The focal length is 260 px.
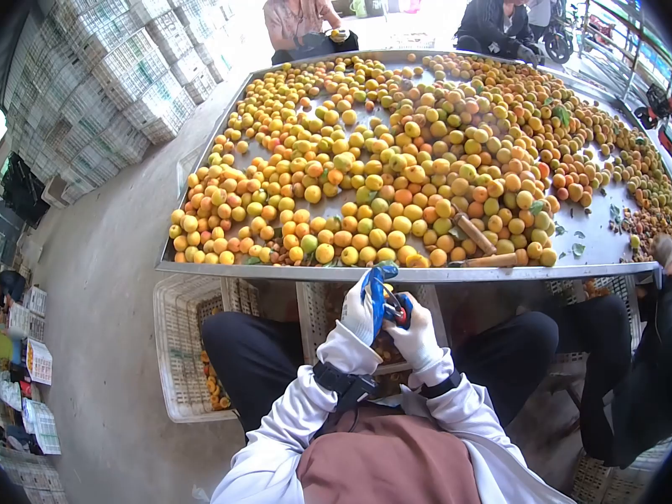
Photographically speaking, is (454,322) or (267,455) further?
(454,322)

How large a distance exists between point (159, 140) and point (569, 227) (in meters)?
2.659

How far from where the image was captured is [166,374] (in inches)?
26.19

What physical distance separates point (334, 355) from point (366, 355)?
0.047 m

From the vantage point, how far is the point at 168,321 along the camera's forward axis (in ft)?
2.630

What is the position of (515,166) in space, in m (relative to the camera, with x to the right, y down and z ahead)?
(0.428, -0.202, 0.480)

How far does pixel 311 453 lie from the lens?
268 mm

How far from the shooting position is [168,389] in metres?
0.638

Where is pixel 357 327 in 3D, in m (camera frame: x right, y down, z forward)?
(0.032, 0.108, 0.357)

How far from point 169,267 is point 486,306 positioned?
1033 millimetres

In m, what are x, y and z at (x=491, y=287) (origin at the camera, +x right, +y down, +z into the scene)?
(0.562, 0.129, 0.802)

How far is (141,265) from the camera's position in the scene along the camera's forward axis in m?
1.198

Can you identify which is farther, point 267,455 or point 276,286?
point 276,286

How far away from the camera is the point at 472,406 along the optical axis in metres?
0.310

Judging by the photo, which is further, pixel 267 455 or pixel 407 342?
pixel 407 342

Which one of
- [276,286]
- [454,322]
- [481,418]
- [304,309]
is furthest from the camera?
[276,286]

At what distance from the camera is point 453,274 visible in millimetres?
443

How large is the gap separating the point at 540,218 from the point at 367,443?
1.762 ft

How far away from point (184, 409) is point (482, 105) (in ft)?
4.424

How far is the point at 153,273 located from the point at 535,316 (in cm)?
159.9

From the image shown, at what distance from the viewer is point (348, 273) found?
0.509 metres

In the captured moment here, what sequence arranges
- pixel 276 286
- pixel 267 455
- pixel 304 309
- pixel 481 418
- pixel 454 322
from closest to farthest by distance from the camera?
pixel 267 455 < pixel 481 418 < pixel 304 309 < pixel 454 322 < pixel 276 286

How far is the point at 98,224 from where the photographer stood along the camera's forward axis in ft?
5.167
